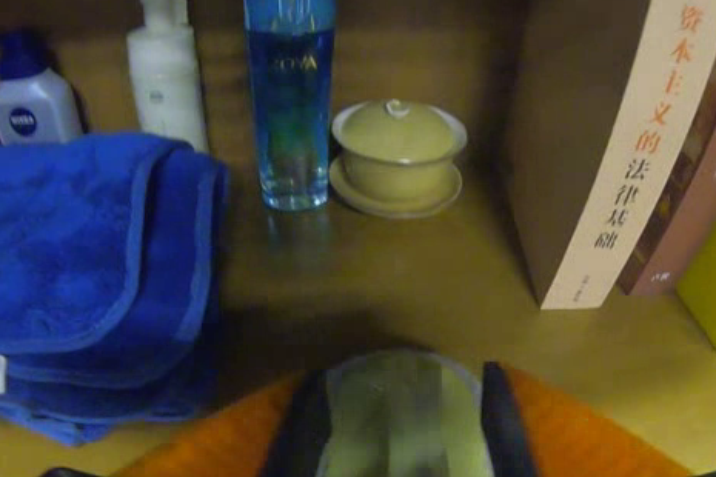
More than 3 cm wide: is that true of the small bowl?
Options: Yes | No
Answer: Yes
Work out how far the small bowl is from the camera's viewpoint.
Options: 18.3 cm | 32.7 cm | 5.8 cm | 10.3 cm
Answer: 32.7 cm
